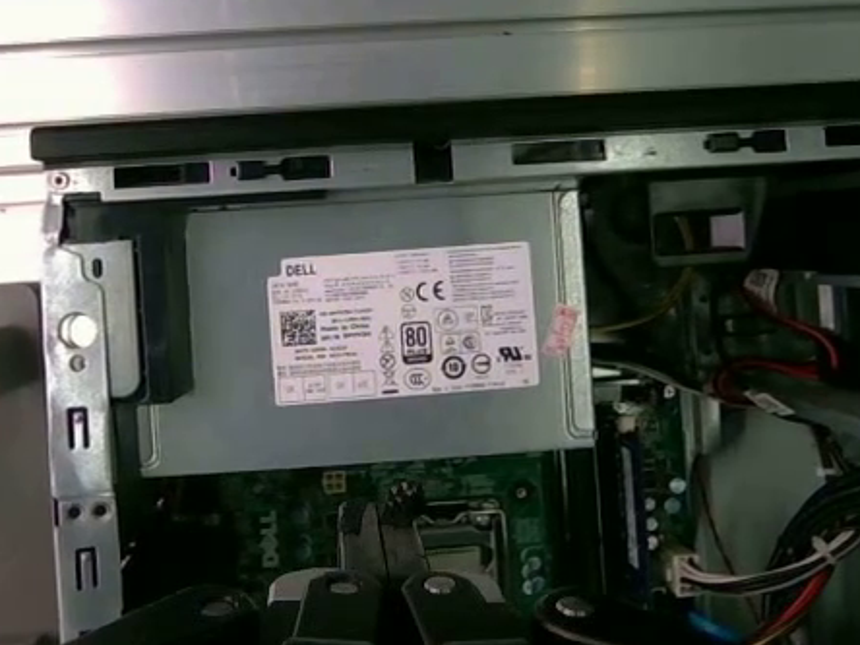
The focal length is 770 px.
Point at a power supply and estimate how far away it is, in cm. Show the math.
Position in the image: (368, 339)
Opposite edges: (188, 340), (579, 312)
Span in the image = √((579 − 188)² + (340 − 312)²) = 392 px
True span ≈ 11.4 cm
Depth = focal length × true span / span in the image = 770 × 11.4 / 392 = 22.4 cm
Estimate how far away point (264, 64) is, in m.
0.384
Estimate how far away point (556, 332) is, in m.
0.224
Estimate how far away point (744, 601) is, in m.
0.342
